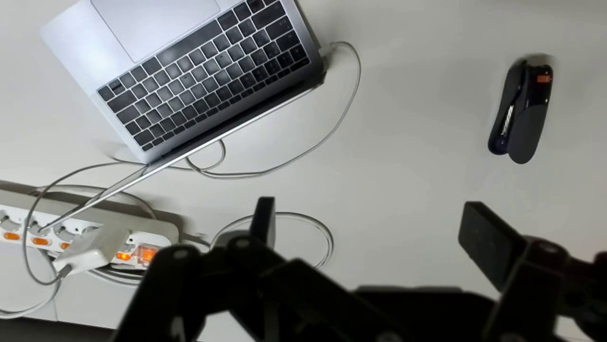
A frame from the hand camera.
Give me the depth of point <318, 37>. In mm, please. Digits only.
452
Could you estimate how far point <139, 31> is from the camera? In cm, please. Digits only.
44.3
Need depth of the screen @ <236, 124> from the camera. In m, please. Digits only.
0.438
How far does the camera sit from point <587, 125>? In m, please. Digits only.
0.509
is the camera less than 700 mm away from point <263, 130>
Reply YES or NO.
YES
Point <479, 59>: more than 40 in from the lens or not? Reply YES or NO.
NO
